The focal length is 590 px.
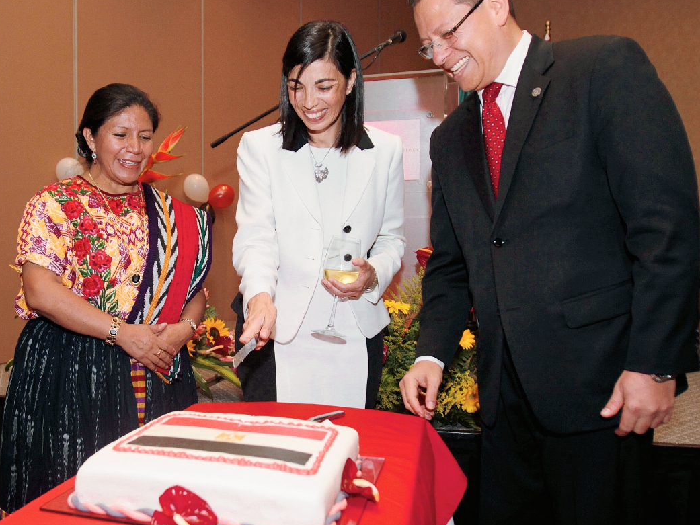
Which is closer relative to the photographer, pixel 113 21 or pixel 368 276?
pixel 368 276

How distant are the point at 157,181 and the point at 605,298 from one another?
376cm

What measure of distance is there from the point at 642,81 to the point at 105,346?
62.0 inches

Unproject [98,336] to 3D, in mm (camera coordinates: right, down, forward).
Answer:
(-742, 218, 1752)

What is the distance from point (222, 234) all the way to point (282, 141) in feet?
11.0

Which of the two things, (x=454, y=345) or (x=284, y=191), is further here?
(x=284, y=191)

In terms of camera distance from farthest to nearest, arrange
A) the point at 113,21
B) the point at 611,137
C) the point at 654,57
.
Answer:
the point at 654,57, the point at 113,21, the point at 611,137

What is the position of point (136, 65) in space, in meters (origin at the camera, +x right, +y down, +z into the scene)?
(-1.44, -1.33, 4.00)

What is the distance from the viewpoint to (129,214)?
75.6 inches

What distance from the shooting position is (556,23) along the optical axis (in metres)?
6.67

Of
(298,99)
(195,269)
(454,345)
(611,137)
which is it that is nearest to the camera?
(611,137)

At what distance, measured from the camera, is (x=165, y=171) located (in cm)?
439

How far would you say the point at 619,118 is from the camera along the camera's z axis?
3.32 ft

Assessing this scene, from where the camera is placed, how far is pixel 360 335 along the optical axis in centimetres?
167

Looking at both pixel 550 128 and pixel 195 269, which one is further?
pixel 195 269

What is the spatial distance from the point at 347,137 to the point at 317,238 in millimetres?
326

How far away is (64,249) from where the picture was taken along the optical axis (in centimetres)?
177

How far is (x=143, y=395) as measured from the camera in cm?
184

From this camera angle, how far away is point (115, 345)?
180 centimetres

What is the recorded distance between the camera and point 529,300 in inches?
44.5

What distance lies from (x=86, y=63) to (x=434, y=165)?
9.91 feet

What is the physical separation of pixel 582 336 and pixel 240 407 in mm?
707

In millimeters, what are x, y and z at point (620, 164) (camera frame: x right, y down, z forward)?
(460, -167, 1004)
